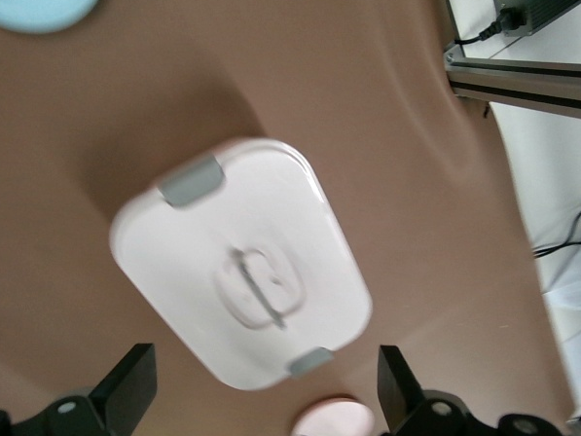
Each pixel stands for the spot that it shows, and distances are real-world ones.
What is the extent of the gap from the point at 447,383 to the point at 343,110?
2.367ft

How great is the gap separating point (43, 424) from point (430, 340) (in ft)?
2.750

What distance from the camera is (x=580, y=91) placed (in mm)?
383

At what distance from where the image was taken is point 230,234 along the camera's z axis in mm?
425

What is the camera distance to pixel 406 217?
66.9cm

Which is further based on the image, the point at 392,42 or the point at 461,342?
the point at 461,342

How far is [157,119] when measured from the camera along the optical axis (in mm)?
501

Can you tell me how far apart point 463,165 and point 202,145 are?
444 mm

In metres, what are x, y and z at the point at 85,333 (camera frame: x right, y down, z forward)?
(-0.332, 0.187, 0.603)

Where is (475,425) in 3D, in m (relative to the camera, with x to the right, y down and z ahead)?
(0.052, 0.058, 0.104)

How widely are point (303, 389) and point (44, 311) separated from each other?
0.504 meters

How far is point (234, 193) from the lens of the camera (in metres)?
0.405

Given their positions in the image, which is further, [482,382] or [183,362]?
[482,382]

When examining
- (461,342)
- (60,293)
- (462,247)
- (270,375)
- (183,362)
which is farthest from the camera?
(461,342)

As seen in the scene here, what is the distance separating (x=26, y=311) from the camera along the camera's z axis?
563 mm

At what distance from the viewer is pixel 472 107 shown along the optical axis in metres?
0.616

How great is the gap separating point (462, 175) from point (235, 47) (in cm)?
44.0

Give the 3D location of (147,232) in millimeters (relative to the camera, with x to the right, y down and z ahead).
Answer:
(-152, 15, 400)

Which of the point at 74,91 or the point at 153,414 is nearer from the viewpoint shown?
the point at 74,91

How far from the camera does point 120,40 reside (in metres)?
0.455

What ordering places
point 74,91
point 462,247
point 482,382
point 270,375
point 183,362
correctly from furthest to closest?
point 482,382 → point 462,247 → point 183,362 → point 270,375 → point 74,91

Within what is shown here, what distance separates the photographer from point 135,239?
0.401m

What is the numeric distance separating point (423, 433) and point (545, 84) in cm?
46.0
